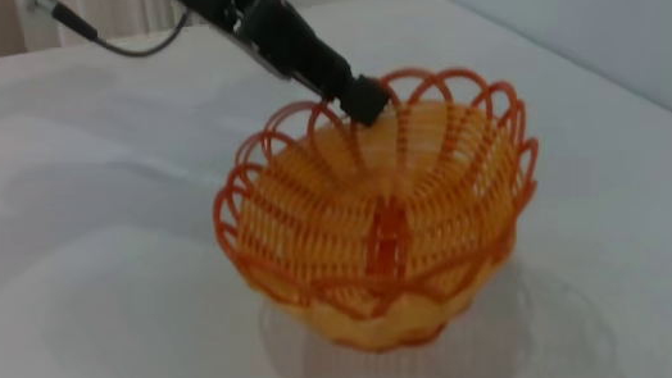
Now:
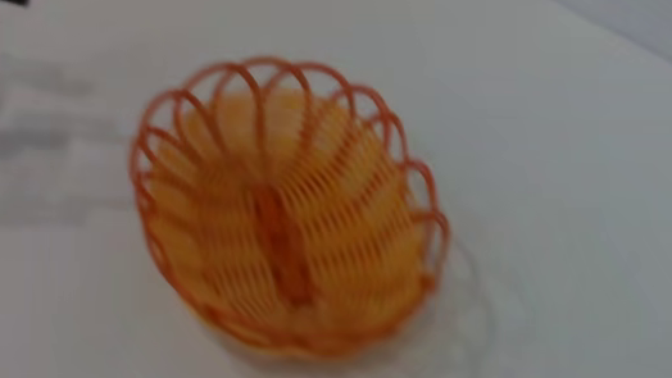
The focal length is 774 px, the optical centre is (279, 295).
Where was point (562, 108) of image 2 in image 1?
out of view
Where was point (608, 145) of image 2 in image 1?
out of view
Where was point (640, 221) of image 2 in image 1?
out of view
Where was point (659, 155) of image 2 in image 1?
out of view
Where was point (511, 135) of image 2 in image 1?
out of view
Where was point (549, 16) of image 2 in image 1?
out of view
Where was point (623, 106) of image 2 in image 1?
out of view
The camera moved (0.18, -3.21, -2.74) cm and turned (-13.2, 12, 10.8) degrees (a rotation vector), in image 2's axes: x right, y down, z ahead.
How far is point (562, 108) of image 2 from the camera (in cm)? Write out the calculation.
Match in image 1: out of view, so can't triangulate
Depth by eye ~ 41.2 cm
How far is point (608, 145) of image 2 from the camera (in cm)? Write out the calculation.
Match in image 1: out of view, so can't triangulate
Depth by eye ~ 39.2 cm
